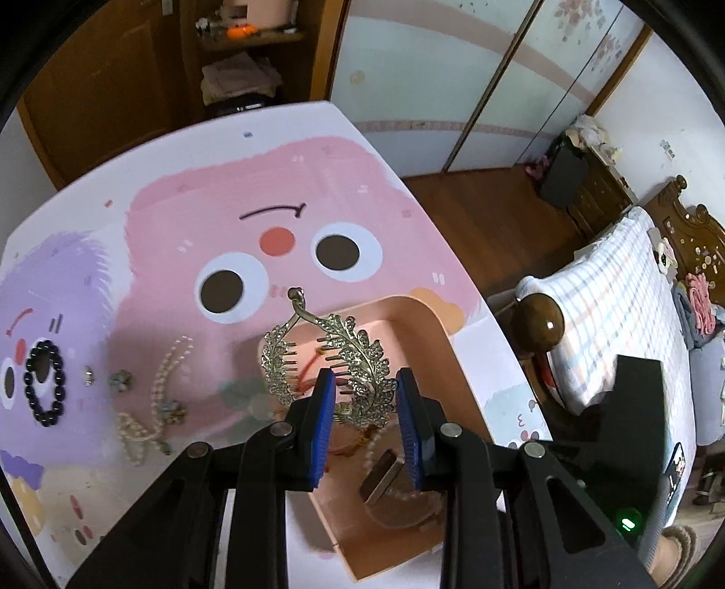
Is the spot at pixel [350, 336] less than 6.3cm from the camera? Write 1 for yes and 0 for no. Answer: 0
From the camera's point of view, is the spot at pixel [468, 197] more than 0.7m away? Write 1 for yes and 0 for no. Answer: 1
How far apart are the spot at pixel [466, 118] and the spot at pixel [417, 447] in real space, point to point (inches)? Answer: 55.6in.
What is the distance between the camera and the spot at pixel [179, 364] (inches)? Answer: 7.5in.
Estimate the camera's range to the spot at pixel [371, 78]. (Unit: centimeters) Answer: 67.7cm.
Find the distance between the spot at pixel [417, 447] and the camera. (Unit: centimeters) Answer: 7.6cm.
